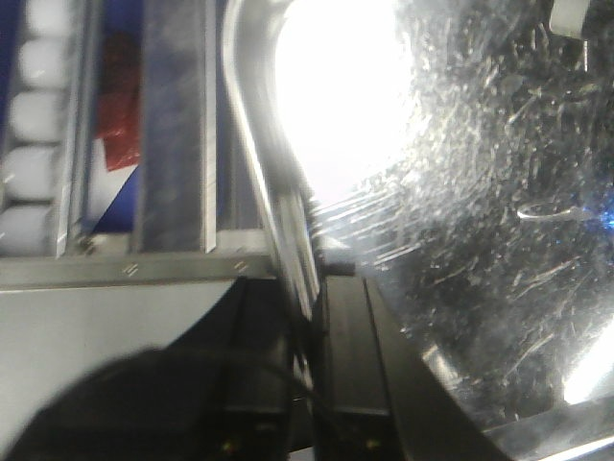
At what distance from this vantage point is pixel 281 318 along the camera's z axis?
0.10 m

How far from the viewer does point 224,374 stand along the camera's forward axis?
0.08 m

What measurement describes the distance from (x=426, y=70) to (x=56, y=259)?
0.20m

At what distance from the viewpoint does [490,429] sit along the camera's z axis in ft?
0.79

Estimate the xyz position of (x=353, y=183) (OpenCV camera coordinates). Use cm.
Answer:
(2.4, -1.0, 19.5)

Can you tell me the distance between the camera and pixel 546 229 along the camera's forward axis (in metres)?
0.22

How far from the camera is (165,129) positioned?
25.2 cm

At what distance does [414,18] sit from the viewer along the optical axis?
7.41 inches

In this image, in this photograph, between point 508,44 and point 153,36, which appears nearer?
point 508,44

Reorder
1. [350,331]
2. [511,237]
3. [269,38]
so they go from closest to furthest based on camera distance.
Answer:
[350,331] → [269,38] → [511,237]

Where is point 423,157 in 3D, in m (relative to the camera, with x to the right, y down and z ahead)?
(0.053, -0.022, 0.196)

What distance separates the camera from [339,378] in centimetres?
8.1

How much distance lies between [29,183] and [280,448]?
23.2cm

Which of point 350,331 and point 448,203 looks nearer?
point 350,331

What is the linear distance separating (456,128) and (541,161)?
0.149ft

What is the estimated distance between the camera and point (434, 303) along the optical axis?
0.23 m

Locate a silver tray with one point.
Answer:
[460, 241]

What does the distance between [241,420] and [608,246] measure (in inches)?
7.86
